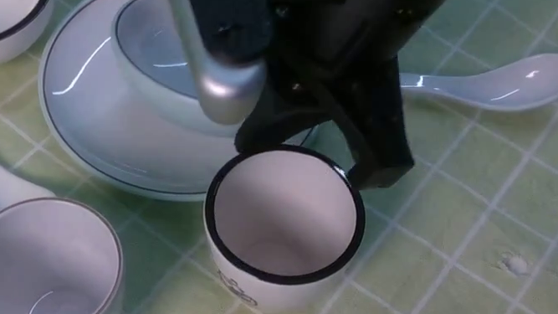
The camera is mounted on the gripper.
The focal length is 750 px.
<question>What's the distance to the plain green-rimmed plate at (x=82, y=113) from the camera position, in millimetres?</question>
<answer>461</answer>
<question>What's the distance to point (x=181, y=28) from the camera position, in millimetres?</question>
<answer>255</answer>
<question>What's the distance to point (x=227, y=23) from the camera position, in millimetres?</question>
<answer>247</answer>
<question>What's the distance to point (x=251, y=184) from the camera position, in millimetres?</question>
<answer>386</answer>
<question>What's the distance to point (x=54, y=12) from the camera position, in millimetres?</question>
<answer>512</answer>
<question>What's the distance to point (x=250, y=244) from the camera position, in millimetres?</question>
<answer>423</answer>
